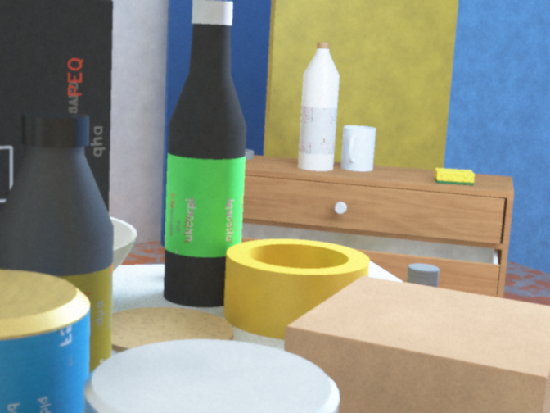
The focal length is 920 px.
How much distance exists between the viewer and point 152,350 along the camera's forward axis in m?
0.273

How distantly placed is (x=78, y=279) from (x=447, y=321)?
0.224 m

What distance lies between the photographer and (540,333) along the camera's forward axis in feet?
1.688

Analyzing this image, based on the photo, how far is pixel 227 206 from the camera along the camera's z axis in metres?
0.695

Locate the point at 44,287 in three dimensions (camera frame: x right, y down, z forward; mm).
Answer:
(-78, 27, 308)

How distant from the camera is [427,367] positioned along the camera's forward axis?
0.470m

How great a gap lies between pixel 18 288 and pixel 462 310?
0.317 metres

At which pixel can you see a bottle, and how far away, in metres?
(205,166), 0.682 metres

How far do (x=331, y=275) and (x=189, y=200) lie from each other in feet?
0.417

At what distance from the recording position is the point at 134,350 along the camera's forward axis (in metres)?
0.272

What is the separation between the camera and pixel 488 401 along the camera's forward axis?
460mm

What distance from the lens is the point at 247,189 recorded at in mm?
2217

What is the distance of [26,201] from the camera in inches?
15.72

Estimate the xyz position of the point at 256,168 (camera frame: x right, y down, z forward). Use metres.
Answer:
(-0.045, -0.093, 2.247)

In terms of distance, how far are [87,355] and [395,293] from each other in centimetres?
30.7

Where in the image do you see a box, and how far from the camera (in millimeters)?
[437, 350], 476 millimeters

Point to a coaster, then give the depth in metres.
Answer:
(165, 326), 0.641 metres
